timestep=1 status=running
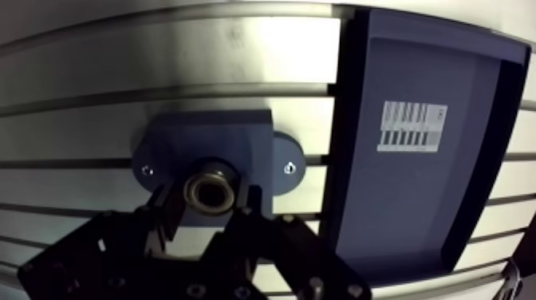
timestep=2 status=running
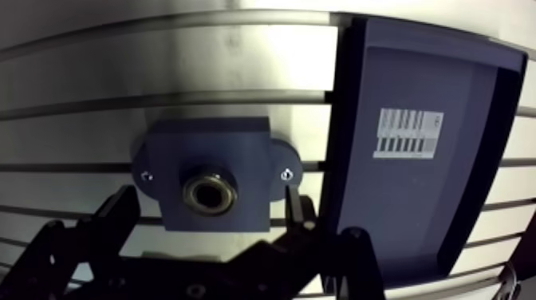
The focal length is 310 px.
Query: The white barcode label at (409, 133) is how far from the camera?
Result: 19.3 centimeters.
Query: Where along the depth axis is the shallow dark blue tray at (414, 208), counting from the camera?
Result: 22.5 centimeters.
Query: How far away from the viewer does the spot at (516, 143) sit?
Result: 20.4 centimeters.
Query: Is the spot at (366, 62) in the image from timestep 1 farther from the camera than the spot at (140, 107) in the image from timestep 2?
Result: No.
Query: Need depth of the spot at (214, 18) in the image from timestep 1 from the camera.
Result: 16.2 centimeters.
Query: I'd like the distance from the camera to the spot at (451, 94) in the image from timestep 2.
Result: 17.9 centimeters.
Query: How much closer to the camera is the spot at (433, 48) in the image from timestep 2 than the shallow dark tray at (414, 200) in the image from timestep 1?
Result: 7.8 centimeters.
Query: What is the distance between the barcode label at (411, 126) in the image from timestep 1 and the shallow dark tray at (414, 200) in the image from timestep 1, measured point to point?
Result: 6.5 centimeters.
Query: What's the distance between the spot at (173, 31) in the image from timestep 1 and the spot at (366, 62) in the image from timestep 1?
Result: 11.1 centimeters.
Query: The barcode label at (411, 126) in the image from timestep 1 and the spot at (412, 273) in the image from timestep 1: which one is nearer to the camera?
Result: The barcode label at (411, 126) in the image from timestep 1.
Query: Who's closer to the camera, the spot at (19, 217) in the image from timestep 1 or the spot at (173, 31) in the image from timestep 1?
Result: The spot at (173, 31) in the image from timestep 1.
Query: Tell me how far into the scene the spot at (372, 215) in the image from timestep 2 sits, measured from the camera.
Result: 22.7 centimeters.
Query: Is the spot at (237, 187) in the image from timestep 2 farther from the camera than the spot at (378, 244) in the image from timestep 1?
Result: No.
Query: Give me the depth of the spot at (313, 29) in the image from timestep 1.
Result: 16.6 centimeters.
